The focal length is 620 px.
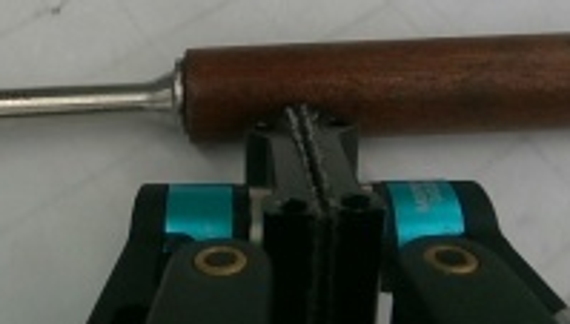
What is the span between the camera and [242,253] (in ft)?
0.23

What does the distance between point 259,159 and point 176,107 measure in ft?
0.09

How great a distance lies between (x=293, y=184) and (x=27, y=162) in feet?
0.19

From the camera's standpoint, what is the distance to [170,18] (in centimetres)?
12.6

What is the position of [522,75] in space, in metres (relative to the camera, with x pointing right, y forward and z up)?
(0.042, 0.114, 0.015)

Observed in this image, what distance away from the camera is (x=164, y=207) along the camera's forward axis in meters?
0.08

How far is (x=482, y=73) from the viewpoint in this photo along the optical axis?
4.46 inches

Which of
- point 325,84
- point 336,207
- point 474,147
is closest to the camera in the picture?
point 336,207

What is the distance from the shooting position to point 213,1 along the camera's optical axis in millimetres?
128

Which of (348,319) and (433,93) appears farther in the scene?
(433,93)

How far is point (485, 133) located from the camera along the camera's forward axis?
0.12 m

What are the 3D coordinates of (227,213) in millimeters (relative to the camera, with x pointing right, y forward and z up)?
(-7, 78, -6)

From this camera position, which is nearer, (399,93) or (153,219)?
(153,219)

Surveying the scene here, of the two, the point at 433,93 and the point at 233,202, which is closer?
the point at 233,202

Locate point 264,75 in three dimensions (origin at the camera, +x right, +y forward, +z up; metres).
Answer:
(-0.003, 0.097, 0.013)

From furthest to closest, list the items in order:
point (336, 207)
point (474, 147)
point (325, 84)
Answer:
point (474, 147), point (325, 84), point (336, 207)

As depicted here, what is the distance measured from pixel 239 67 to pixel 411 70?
0.03 metres

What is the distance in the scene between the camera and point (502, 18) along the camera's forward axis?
13.1cm

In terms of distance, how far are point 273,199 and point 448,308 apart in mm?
25

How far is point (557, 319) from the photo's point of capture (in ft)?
0.21

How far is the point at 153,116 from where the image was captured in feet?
0.38
